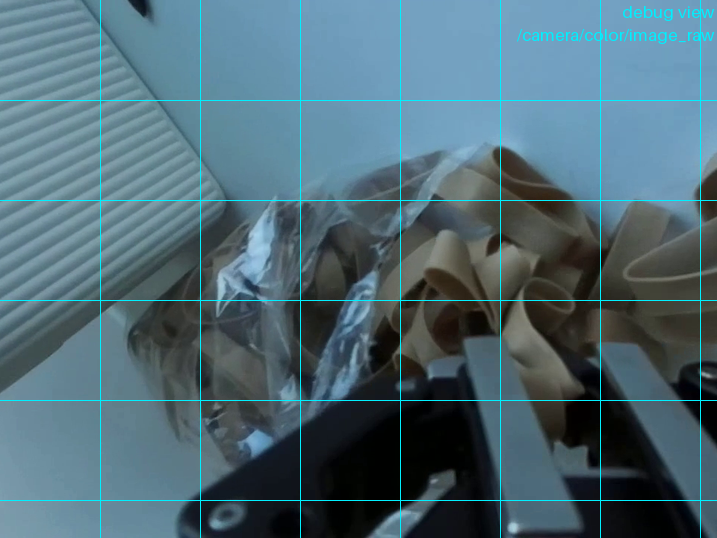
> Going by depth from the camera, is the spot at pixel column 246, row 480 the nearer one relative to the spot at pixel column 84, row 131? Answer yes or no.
Yes
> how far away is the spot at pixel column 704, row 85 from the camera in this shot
0.147m
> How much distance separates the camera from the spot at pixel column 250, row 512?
0.082m
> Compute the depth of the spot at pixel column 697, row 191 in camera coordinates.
0.152m
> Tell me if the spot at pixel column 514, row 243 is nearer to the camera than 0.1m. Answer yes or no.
No
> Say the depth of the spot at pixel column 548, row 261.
0.166m
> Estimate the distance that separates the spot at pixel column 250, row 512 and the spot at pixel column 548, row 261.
0.119m
